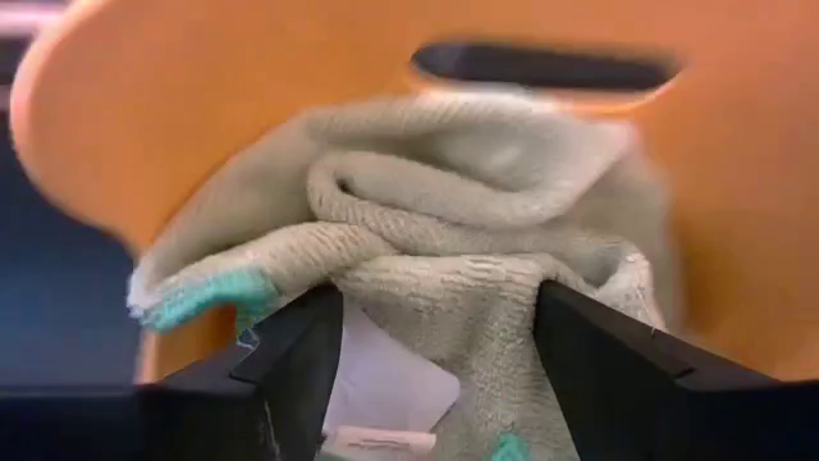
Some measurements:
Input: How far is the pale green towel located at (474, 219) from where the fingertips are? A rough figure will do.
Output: 0.02 m
